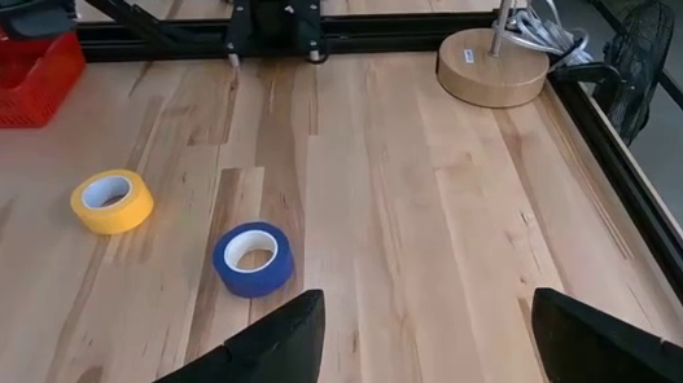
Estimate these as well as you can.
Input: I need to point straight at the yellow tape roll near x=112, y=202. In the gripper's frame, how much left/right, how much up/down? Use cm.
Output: left: 28.7 and down: 5.9
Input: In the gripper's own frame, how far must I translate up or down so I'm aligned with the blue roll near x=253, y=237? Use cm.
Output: down: 7.6
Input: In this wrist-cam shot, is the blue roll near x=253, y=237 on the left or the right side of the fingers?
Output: left
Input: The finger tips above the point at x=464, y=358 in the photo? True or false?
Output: True
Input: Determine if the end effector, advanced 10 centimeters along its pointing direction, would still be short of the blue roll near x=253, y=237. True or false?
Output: True
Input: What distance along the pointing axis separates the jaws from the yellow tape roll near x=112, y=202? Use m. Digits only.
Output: 0.293
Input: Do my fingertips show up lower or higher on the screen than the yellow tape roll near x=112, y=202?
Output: Lower
